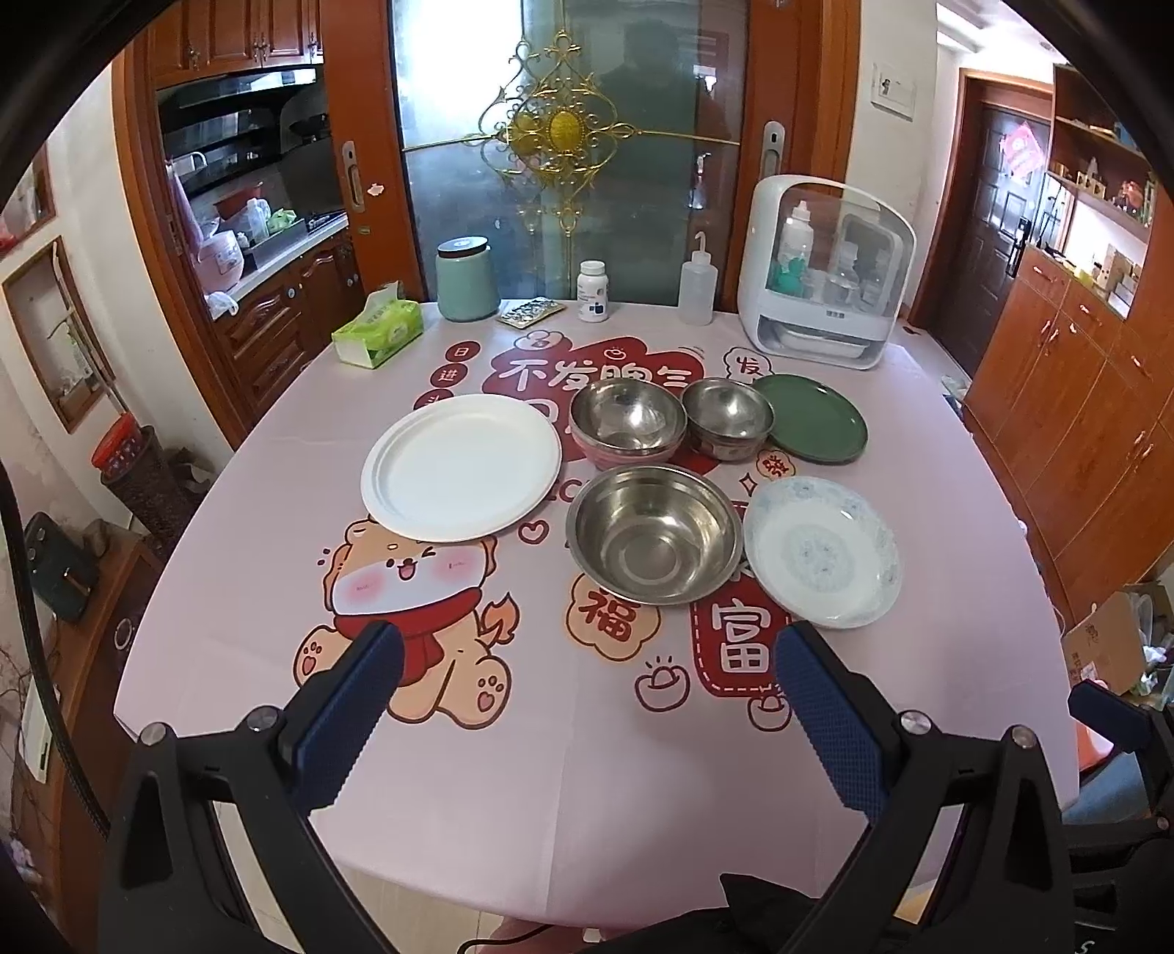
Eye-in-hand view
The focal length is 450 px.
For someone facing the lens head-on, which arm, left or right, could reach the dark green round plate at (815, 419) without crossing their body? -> Left
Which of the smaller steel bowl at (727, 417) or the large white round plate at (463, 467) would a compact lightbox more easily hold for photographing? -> The smaller steel bowl
